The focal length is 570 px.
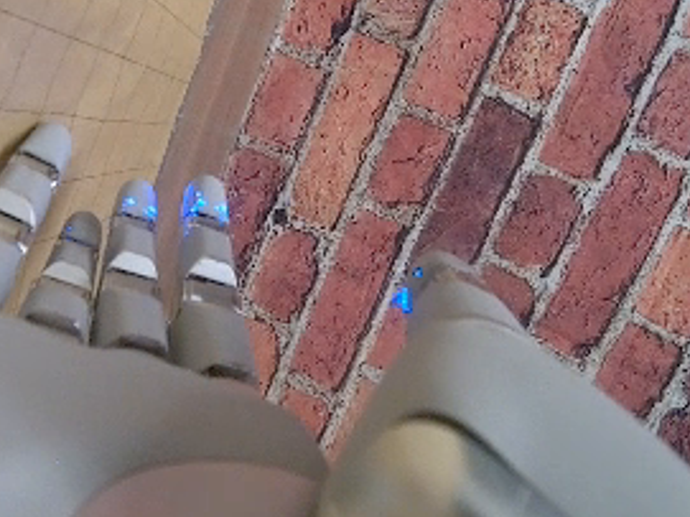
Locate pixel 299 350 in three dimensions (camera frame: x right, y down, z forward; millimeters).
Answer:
(-54, 89, 617)

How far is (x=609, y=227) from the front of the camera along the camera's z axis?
62.3cm

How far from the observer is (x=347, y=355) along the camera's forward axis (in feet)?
2.04

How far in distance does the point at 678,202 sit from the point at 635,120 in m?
0.08

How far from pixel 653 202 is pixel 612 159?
5.1 cm

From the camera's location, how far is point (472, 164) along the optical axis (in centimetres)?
60.5

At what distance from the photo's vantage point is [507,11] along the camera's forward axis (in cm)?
58.9

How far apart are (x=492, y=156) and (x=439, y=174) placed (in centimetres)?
5.1

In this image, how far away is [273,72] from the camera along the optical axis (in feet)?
1.90

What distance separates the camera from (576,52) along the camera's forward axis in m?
0.60

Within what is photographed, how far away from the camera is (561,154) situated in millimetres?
610

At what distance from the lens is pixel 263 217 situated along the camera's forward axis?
0.60 metres

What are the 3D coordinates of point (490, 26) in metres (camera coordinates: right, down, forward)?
(0.131, -0.209, 0.589)

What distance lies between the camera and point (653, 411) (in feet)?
2.13

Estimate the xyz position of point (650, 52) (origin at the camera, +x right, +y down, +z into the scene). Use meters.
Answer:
(0.267, -0.179, 0.605)

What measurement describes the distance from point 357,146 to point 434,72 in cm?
9.7

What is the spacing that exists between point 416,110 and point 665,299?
28.2cm

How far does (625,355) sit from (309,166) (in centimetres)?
34.3
